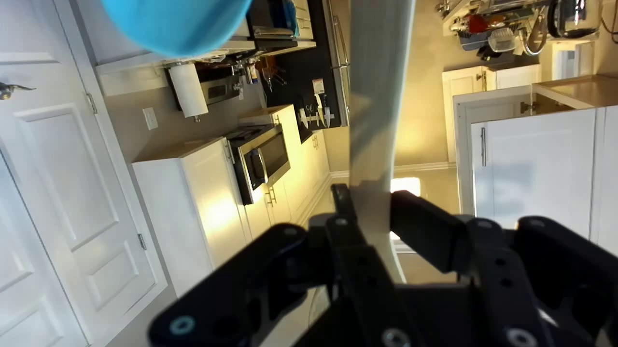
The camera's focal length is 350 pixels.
- range pixel [483, 114] to pixel [152, 247] (meters): 2.17
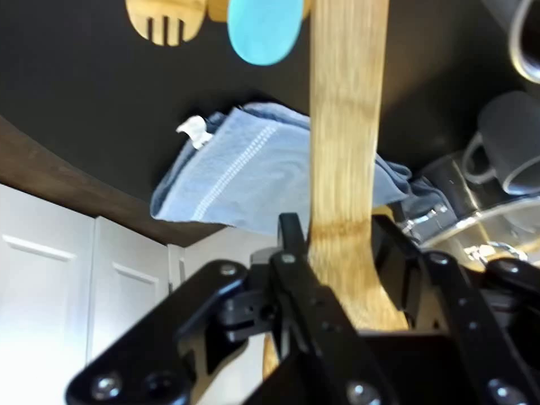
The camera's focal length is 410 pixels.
- range pixel [109, 313] to pixel [394, 117] (meters): 1.66
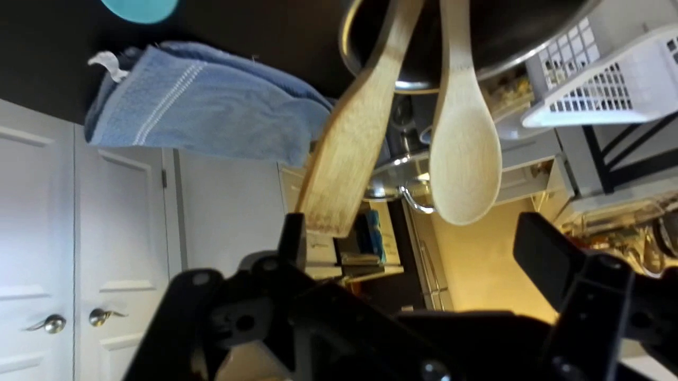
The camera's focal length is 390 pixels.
- range pixel [498, 29] to pixel [332, 184] (meters): 0.15
